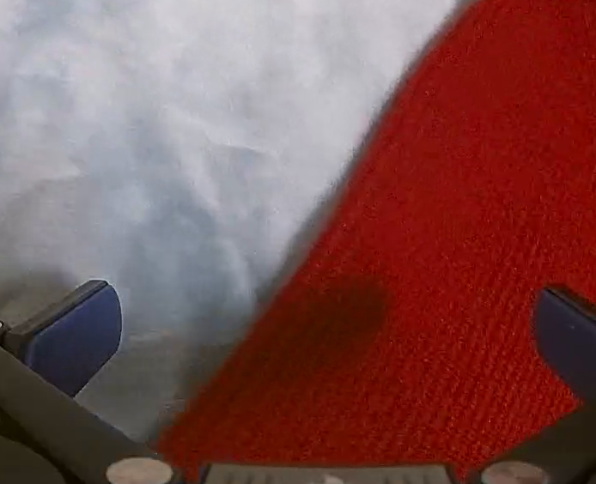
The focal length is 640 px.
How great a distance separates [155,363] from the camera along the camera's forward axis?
18.7cm

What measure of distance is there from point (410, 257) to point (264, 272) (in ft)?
0.16

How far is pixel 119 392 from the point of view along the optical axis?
18.2 centimetres

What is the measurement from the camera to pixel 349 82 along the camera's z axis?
0.756 feet

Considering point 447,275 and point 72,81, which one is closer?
point 72,81

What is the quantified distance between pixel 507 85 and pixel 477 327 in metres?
0.10

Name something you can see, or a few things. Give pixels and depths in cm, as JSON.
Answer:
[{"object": "pale blue blanket", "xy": [110, 5], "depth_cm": 20.0}, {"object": "red sweater", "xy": [565, 214], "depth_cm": 25.0}]

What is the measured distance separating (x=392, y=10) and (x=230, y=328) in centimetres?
14.1

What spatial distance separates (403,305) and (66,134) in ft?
0.40

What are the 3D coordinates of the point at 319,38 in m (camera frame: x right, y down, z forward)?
(0.008, -0.075, 0.229)

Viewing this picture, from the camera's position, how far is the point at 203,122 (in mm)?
206

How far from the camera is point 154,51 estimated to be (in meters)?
0.20

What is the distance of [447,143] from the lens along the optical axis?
8.96 inches

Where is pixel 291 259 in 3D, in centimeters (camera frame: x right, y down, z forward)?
(-0.2, 0.6, 21.0)

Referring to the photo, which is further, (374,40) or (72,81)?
(374,40)

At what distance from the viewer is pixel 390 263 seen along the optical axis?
21.1 cm

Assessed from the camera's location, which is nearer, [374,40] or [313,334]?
[313,334]

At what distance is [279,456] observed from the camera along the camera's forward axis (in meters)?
0.18
